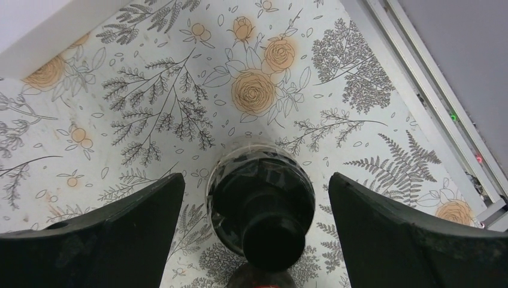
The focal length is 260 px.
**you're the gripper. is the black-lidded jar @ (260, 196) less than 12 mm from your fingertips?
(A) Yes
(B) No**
B

